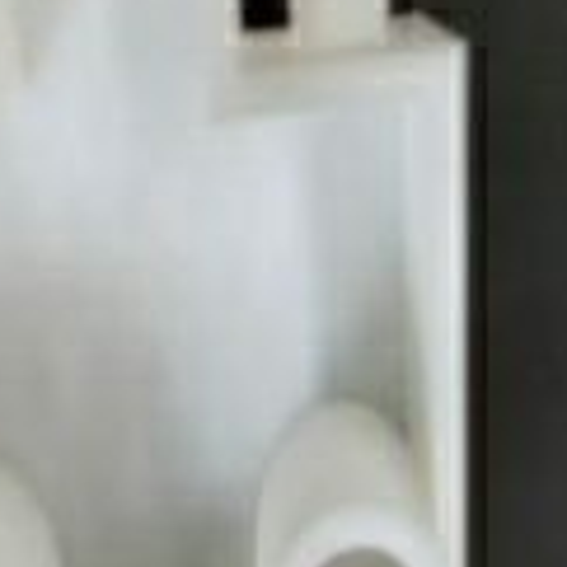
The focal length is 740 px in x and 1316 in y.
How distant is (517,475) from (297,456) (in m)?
0.045

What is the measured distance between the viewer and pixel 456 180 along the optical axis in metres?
0.106

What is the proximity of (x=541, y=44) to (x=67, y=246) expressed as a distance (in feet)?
0.281

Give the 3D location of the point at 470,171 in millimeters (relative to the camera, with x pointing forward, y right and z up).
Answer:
(134, 34, 11)

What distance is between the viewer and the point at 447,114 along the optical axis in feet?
0.344

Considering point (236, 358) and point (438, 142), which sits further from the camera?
point (236, 358)

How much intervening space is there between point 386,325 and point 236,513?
0.035 meters

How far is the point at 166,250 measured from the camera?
0.435 ft

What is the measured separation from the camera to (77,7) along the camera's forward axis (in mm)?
126

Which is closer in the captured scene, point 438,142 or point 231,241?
point 438,142

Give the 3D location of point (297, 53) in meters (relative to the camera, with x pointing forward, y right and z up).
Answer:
(0.107, 0.002, 0.019)

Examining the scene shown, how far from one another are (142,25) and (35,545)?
0.182 ft

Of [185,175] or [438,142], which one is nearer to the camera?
[438,142]

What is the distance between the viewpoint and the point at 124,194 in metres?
0.131

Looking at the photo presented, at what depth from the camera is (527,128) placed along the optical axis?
13.3 centimetres

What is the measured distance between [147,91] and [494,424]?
7.3cm

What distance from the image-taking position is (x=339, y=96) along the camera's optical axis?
4.01 inches

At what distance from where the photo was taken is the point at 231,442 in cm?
13.9

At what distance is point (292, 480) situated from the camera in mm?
127

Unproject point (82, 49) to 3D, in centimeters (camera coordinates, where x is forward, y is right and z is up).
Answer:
(12.7, -3.4, 2.2)

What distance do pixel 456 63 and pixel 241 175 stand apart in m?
0.043
